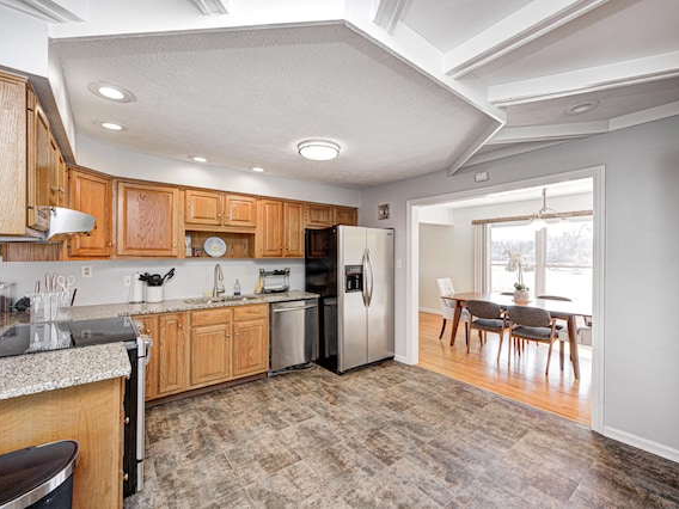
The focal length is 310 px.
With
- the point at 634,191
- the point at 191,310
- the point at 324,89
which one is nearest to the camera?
the point at 324,89

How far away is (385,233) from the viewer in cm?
401

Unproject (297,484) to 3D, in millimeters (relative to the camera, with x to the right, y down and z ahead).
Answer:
(-258, 1390, 1883)

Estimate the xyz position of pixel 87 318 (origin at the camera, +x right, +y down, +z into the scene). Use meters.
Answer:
(-1.94, 0.49, 2.40)

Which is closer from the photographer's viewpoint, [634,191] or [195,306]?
[634,191]

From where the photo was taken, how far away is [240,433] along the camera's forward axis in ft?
7.93

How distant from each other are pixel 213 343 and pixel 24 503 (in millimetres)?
2282

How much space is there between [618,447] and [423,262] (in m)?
5.62

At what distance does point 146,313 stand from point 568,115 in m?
3.71

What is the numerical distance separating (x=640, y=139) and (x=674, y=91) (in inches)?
14.1

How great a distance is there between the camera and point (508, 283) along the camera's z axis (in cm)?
632

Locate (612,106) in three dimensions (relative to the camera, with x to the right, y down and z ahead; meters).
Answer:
(1.87, -1.01, 2.13)

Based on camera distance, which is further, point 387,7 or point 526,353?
point 526,353

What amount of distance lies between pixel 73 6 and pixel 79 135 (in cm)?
163

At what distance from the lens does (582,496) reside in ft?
5.89

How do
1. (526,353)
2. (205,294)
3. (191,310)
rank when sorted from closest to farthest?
(191,310)
(205,294)
(526,353)

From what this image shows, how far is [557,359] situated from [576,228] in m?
2.40

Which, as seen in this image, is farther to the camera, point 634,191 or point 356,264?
point 356,264

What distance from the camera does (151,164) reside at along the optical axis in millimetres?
3078

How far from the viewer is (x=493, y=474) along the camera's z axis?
1972mm

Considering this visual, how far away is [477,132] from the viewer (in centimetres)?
245

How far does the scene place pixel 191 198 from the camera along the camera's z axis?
3.30 m

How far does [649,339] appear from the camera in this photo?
2.21 metres
